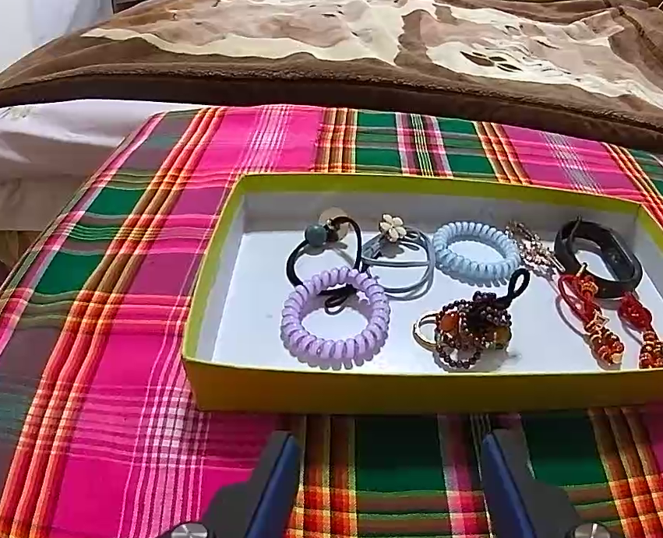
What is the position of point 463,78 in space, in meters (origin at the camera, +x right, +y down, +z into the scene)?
(0.199, -0.305, 0.694)

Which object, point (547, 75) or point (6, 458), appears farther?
point (547, 75)

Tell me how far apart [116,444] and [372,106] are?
0.493 metres

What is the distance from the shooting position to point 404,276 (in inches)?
10.57

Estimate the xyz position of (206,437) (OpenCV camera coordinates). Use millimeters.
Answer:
(-55, 70, 192)

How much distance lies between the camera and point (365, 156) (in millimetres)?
385

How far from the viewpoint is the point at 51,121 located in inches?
21.63

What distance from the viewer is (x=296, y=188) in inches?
11.73

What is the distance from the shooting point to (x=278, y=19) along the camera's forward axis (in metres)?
0.998

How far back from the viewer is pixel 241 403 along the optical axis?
19.5 centimetres

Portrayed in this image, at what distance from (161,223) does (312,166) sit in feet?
0.410

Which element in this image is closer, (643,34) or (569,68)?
(569,68)

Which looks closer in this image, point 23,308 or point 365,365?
point 365,365

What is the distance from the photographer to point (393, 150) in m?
0.394

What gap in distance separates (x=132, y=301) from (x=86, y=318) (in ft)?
0.094

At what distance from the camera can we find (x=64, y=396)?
0.665 feet

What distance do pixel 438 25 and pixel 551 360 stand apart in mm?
1125
